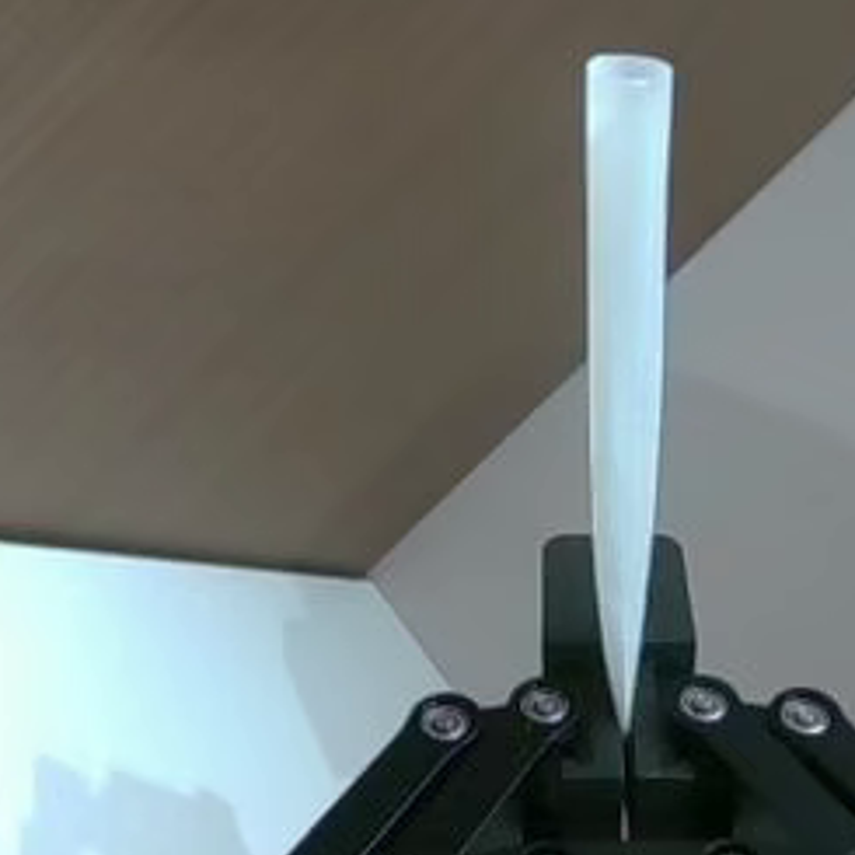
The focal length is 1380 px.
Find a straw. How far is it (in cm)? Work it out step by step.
Location: (629, 273)
Edges: (628, 54), (628, 727)
Apparent span = 727 - 54 = 673 px
True span ~ 7.5 cm
Depth = focal length * true span / apparent span = 1380 * 7.5 / 673 = 15.4 cm
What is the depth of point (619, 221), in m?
0.144
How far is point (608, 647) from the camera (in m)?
0.157
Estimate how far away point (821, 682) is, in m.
0.696
